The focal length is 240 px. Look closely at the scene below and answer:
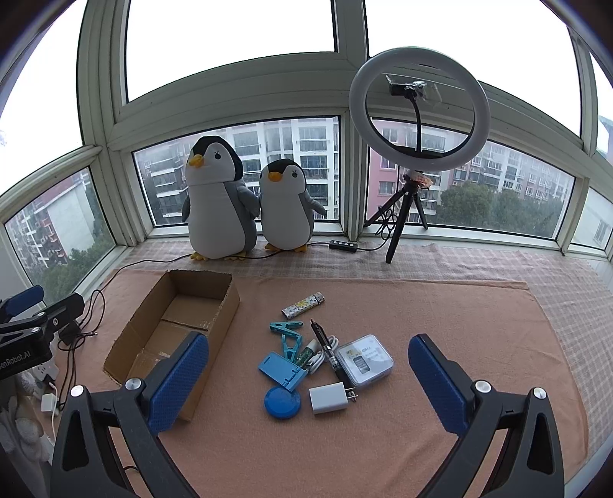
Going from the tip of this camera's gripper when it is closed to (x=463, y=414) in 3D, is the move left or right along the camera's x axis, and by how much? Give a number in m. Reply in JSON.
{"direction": "right", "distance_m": 0.051}

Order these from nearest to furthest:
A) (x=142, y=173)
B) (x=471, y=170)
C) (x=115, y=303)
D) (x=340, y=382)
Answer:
(x=340, y=382) → (x=115, y=303) → (x=471, y=170) → (x=142, y=173)

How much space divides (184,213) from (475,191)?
811 mm

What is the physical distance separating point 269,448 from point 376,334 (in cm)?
24.8

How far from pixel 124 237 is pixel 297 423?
2.563 ft

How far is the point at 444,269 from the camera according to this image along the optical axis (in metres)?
0.499

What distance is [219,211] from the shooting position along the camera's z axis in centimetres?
49.8

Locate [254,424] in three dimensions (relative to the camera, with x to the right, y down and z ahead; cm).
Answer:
(-7.2, 21.4, 26.3)

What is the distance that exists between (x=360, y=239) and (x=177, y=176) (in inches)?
22.56

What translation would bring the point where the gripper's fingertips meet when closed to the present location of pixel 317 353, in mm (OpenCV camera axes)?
(14, 98, 220)

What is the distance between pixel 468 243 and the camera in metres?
0.587

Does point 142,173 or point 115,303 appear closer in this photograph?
point 115,303

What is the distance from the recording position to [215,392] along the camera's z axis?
0.299 m

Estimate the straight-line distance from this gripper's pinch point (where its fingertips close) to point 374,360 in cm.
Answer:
22.9

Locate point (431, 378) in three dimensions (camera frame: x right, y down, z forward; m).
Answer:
(0.051, 0.047, 0.080)

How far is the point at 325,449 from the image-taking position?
0.765 ft

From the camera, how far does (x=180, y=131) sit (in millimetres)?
478

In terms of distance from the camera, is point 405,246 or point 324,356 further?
point 405,246

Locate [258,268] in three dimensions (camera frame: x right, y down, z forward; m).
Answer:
(-0.113, 0.006, 0.536)

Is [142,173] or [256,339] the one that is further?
[142,173]

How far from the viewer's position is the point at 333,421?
265mm

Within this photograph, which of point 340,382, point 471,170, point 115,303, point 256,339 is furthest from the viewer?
point 471,170

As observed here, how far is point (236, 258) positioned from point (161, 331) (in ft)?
0.853

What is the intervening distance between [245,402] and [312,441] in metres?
0.110

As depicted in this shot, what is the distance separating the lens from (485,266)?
502mm

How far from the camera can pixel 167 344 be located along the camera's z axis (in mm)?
362

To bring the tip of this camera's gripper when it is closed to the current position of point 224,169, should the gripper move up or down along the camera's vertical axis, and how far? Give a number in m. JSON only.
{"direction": "up", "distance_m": 0.244}
